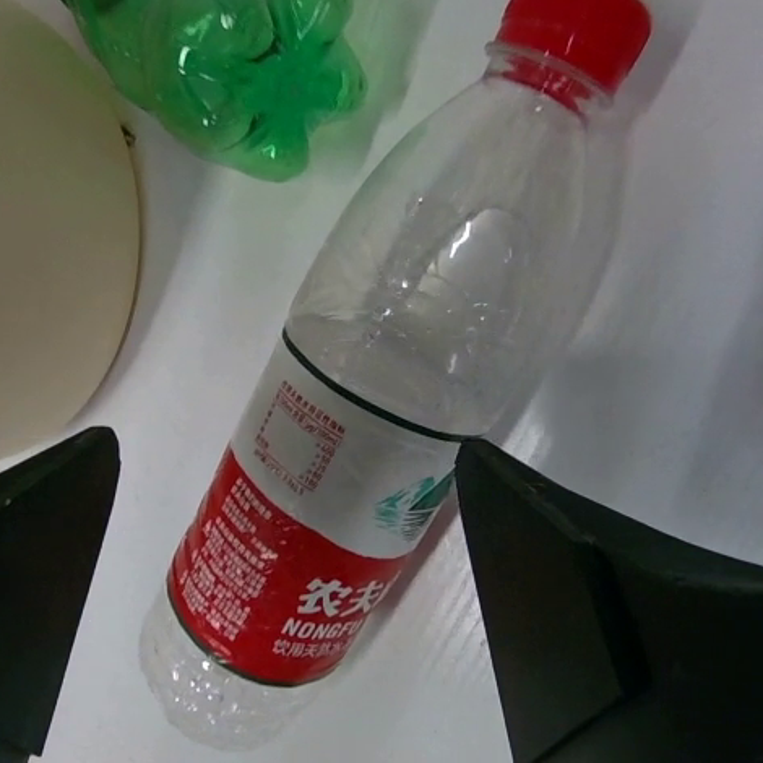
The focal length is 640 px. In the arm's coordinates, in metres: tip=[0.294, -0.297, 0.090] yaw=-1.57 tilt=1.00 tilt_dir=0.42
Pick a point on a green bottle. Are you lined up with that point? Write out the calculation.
Green bottle: pixel (242, 68)
Where the gripper would land if it went straight down: (299, 448)
Error right in the image ≈ -0.021 m
Error up in the image ≈ 0.098 m
Image right, in the arm's axes = (cos(yaw), sin(yaw)) = (cos(-1.57), sin(-1.57)) = (0.001, -1.000)
Image up, in the arm's axes = (-sin(yaw), cos(yaw)) = (1.000, 0.001)
Move = error right × image right + error up × image up = -0.021 × (0.001, -1.000) + 0.098 × (1.000, 0.001) = (0.098, 0.021) m
New position = tip + move = (0.294, -0.297) + (0.098, 0.021) = (0.392, -0.276) m
Distance to move = √(0.098² + 0.021²) = 0.100 m
Lined up (within 0.02 m)? 0.100 ≥ 0.02, so no
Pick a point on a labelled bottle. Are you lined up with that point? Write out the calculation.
Labelled bottle: pixel (456, 275)
Where the gripper would land if it went straight down: (299, 448)
Error right in the image ≈ 0.034 m
Error up in the image ≈ 0.041 m
Image right, in the arm's axes = (cos(yaw), sin(yaw)) = (cos(-1.57), sin(-1.57)) = (0.001, -1.000)
Image up, in the arm's axes = (-sin(yaw), cos(yaw)) = (1.000, 0.001)
Move = error right × image right + error up × image up = 0.034 × (0.001, -1.000) + 0.041 × (1.000, 0.001) = (0.041, -0.034) m
New position = tip + move = (0.294, -0.297) + (0.041, -0.034) = (0.335, -0.331) m
Distance to move = √(0.041² + (-0.034)²) = 0.053 m
Lined up (within 0.02 m)? 0.053 ≥ 0.02, so no
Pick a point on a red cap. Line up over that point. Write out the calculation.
Red cap: pixel (590, 25)
Where the gripper would land if it went straight down: (299, 448)
Error right in the image ≈ 0.062 m
Error up in the image ≈ 0.093 m
Image right, in the arm's axes = (cos(yaw), sin(yaw)) = (cos(-1.57), sin(-1.57)) = (0.001, -1.000)
Image up, in the arm's axes = (-sin(yaw), cos(yaw)) = (1.000, 0.001)
Move = error right × image right + error up × image up = 0.062 × (0.001, -1.000) + 0.093 × (1.000, 0.001) = (0.093, -0.062) m
New position = tip + move = (0.294, -0.297) + (0.093, -0.062) = (0.387, -0.359) m
Distance to move = √(0.093² + (-0.062)²) = 0.112 m
Already lined up (within 0.02 m)? 0.112 ≥ 0.02, so no
